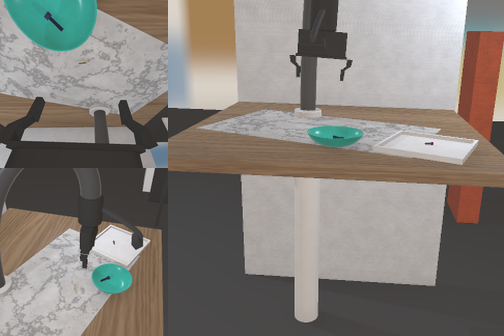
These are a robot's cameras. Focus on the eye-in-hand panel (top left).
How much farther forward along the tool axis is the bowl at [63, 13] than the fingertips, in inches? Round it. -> Around 6 in forward.
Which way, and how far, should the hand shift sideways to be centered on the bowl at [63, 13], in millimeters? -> Just about 42 mm to the left.
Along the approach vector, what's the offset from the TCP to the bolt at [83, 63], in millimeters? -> I'd say 143 mm.
